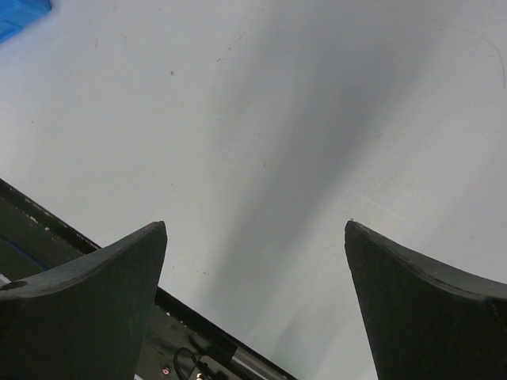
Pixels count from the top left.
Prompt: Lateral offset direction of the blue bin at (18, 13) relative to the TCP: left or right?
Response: Left.

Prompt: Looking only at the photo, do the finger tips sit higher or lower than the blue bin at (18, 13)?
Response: Lower.

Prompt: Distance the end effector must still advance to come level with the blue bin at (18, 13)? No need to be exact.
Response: 0.28 meters.

